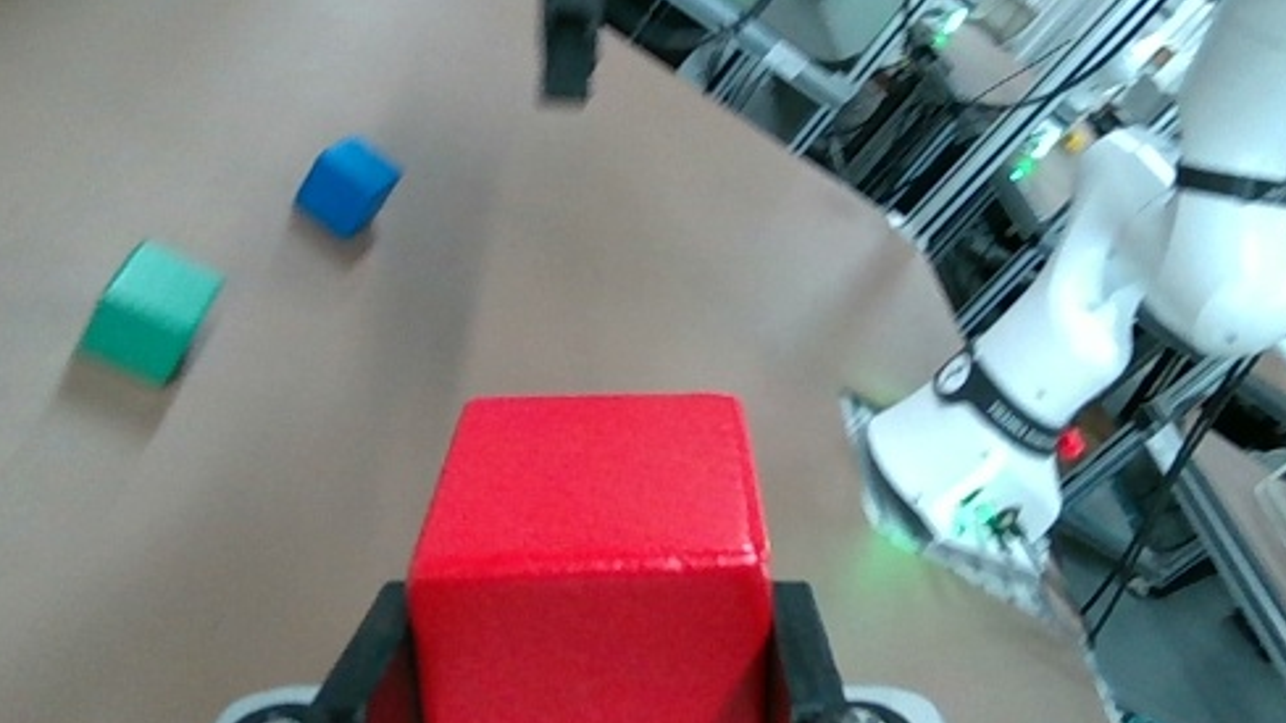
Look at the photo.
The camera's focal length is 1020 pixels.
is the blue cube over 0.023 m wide Yep
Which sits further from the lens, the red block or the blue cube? The blue cube
